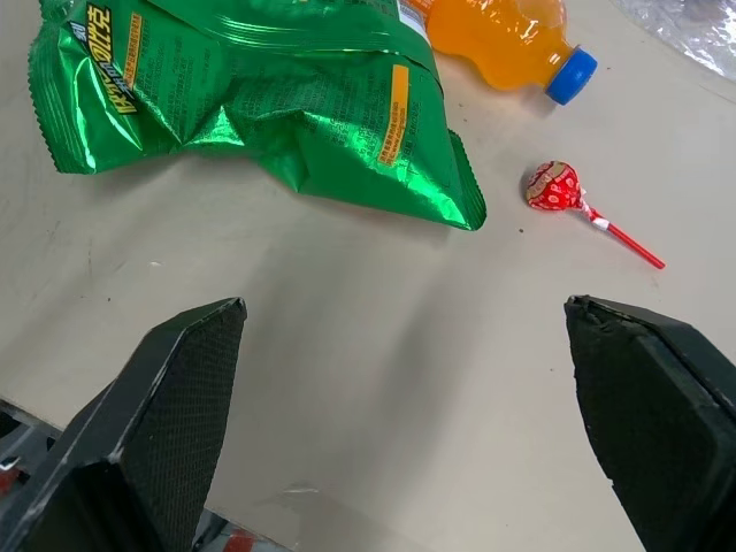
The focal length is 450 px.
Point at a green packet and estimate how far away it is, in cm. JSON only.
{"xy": [320, 89], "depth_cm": 17.3}
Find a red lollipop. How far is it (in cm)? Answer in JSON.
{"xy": [553, 190], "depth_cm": 22.1}
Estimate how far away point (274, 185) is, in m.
0.200
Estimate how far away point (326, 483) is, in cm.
17.0
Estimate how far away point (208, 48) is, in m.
0.166
